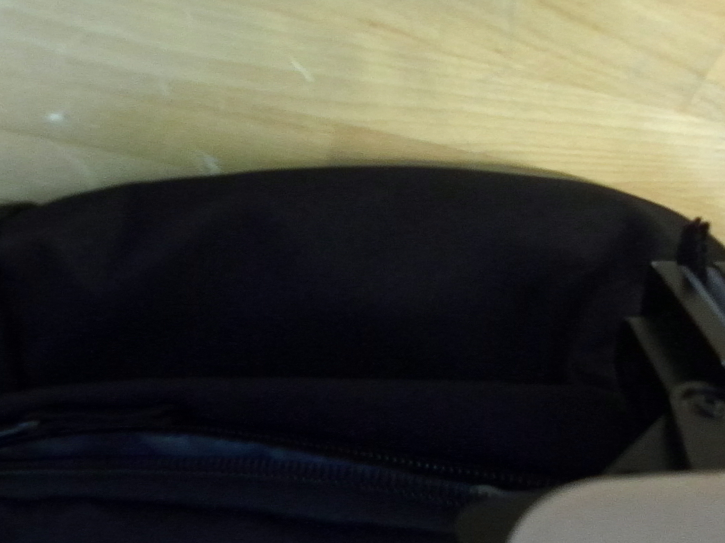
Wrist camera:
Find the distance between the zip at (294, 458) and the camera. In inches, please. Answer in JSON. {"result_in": 7.7}
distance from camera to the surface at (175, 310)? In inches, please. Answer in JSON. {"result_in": 8.0}
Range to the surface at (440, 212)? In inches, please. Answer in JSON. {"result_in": 7.7}
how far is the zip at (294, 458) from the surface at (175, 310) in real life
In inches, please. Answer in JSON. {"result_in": 2.0}
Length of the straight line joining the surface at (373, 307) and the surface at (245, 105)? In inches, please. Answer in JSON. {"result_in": 2.5}
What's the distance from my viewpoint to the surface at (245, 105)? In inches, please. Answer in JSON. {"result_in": 7.7}
